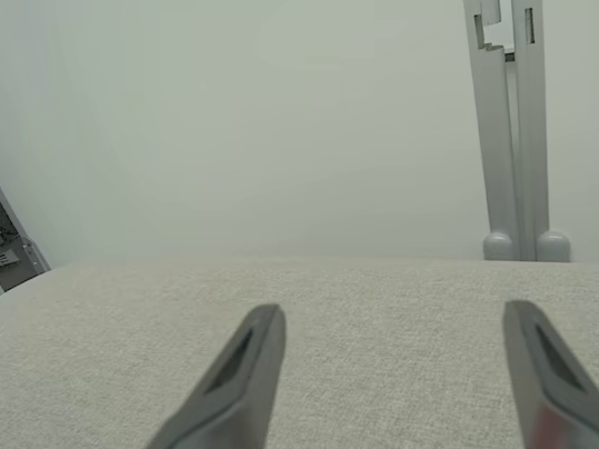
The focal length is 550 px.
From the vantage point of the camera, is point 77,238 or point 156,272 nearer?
point 156,272

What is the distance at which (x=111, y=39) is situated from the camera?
864 millimetres

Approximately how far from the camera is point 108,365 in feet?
1.317

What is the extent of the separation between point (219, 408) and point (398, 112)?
2.133 ft

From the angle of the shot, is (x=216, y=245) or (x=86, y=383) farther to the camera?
(x=216, y=245)

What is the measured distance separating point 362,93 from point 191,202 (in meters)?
0.381

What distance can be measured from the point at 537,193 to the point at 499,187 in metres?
0.047

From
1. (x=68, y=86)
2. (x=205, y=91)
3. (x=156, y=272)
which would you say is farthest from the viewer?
(x=68, y=86)

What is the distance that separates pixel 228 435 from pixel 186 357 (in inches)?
12.23

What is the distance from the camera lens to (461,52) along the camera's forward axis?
2.046 ft

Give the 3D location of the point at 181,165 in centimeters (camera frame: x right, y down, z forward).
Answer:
(-18.7, -9.4, 92.2)

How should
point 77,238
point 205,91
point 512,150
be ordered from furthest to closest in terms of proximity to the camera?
point 77,238 > point 205,91 > point 512,150

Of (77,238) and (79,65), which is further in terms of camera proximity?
(77,238)

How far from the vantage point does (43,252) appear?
124.9 cm

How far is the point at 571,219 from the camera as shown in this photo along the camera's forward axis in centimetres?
64.6

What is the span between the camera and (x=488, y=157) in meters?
0.663

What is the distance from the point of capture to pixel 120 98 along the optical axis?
916 millimetres

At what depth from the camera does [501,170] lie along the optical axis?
0.664 meters

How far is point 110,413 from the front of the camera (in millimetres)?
345

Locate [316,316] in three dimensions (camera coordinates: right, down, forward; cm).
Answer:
(1.1, 6.5, 38.5)

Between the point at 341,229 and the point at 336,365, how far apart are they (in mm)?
507

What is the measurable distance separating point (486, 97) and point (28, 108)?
79.9 cm

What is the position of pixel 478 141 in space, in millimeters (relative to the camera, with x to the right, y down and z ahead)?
(218, -102, 660)
